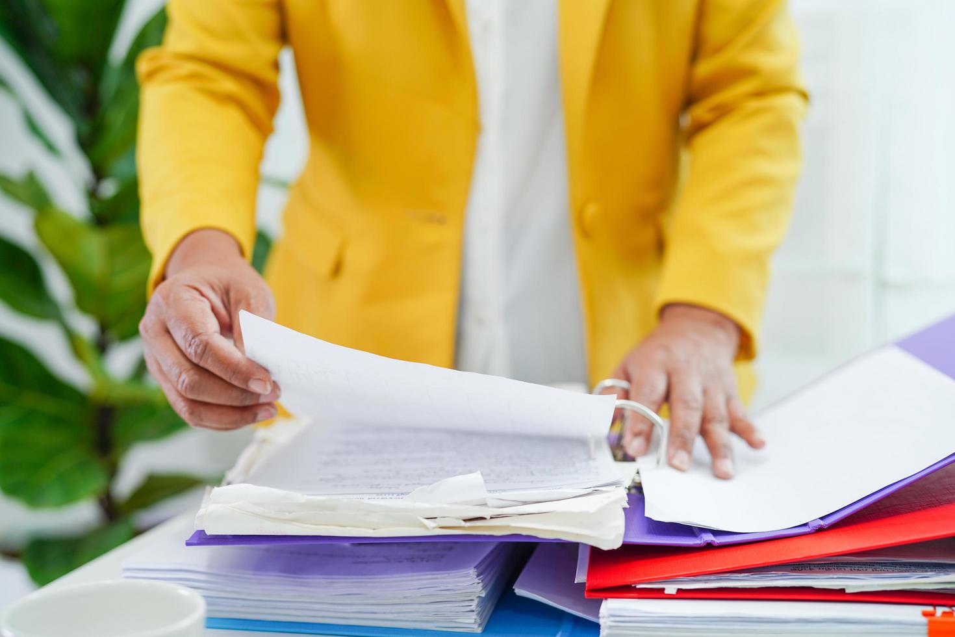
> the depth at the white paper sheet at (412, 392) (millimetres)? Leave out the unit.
645
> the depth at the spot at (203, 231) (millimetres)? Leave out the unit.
824
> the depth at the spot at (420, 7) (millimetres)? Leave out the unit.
947
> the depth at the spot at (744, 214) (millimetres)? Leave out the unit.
933
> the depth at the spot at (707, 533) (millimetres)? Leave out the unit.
623
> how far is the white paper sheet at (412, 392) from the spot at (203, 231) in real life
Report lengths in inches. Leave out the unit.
10.0
